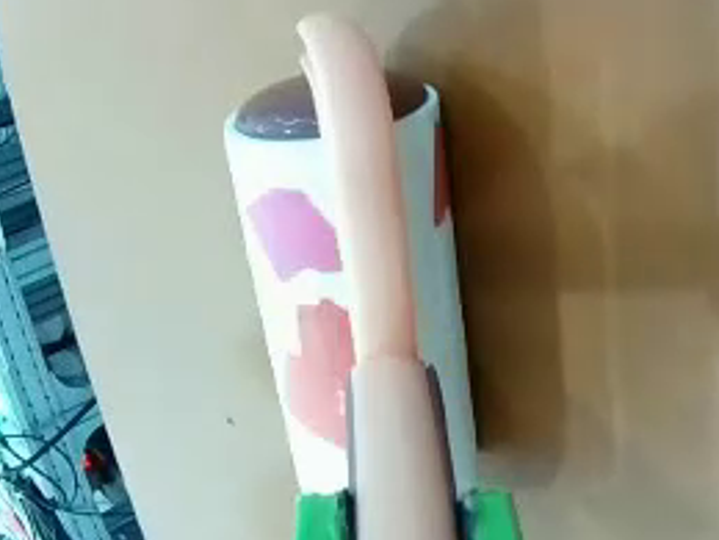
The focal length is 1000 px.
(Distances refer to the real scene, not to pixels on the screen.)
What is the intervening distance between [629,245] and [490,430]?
2.84 inches

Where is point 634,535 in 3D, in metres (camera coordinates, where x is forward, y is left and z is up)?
(0.199, -0.057, -0.055)

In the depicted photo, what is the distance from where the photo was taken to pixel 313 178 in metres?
0.176

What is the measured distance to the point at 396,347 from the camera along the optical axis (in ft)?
0.536

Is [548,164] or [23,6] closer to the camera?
[548,164]

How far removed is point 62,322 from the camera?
58.82 inches

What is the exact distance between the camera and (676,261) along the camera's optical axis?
0.167m

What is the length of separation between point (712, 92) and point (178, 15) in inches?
7.22

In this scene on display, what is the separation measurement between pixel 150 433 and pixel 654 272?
0.337 meters

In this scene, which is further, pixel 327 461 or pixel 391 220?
pixel 327 461

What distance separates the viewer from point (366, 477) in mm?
146

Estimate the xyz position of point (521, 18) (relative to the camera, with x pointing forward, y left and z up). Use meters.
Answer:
(0.176, -0.029, 0.046)

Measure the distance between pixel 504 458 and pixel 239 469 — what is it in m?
0.175

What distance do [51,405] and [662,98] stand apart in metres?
1.454

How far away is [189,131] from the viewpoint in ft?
1.010

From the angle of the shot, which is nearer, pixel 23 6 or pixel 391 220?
pixel 391 220

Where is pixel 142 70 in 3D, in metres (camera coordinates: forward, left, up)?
(0.322, 0.072, 0.066)

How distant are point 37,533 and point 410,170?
1.669 metres

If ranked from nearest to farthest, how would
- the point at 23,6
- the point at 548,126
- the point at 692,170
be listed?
1. the point at 692,170
2. the point at 548,126
3. the point at 23,6

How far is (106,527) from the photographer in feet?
5.351

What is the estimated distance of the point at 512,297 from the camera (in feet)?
0.677

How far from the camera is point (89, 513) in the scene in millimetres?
1592

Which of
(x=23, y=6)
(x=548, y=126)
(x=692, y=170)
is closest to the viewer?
(x=692, y=170)
